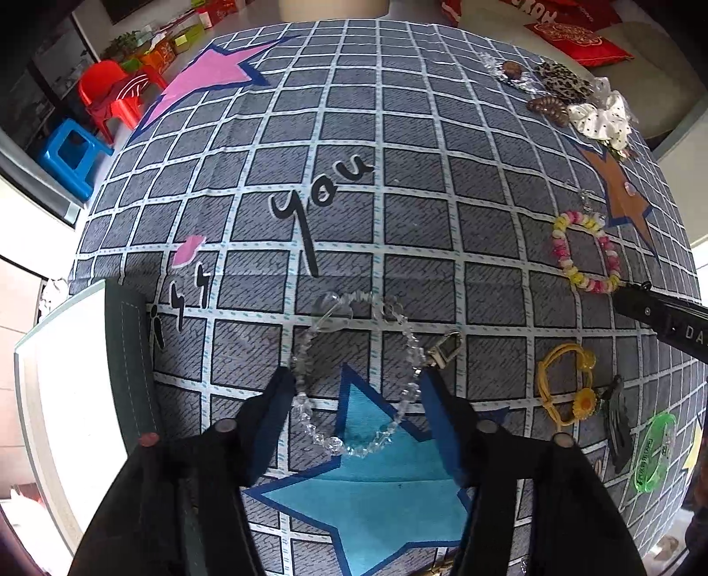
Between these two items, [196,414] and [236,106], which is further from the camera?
[236,106]

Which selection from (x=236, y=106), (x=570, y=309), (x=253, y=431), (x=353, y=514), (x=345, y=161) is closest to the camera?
(x=253, y=431)

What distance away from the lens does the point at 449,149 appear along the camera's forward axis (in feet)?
0.503

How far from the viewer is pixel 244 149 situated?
0.527ft

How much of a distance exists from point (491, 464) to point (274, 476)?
97 millimetres

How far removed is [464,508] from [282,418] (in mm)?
99

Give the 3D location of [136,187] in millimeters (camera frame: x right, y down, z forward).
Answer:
(-188, -98, 160)

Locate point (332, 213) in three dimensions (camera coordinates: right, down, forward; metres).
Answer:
(-0.013, -0.048, 0.142)

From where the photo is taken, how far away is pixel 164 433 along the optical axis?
4.33 inches

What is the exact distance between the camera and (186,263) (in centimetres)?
13.6

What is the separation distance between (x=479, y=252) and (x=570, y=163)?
0.478 ft

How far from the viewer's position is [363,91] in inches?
6.92

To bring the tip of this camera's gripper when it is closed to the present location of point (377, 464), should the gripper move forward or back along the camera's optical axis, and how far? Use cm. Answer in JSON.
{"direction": "back", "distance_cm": 2.4}

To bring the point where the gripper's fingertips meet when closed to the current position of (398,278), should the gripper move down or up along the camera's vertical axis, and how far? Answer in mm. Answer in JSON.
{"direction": "up", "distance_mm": 46}

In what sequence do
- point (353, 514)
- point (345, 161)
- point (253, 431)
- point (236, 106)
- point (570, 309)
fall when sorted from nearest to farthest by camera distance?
point (253, 431) < point (353, 514) < point (570, 309) < point (345, 161) < point (236, 106)

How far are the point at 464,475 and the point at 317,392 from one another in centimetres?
7.3

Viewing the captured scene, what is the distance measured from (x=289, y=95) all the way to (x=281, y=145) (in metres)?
0.075

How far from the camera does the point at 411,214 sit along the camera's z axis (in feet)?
0.457

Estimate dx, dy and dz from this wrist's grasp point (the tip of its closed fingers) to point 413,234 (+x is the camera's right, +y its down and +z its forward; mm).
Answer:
(29, -70, 5)

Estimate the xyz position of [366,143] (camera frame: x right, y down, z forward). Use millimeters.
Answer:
(6, -104, 156)

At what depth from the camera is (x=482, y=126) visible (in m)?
0.162

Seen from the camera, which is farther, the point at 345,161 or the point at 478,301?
the point at 345,161

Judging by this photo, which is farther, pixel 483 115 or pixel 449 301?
pixel 483 115

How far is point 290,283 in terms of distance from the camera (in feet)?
0.429

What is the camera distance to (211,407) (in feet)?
0.376

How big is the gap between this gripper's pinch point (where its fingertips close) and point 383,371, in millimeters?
18

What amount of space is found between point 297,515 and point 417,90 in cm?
30.2
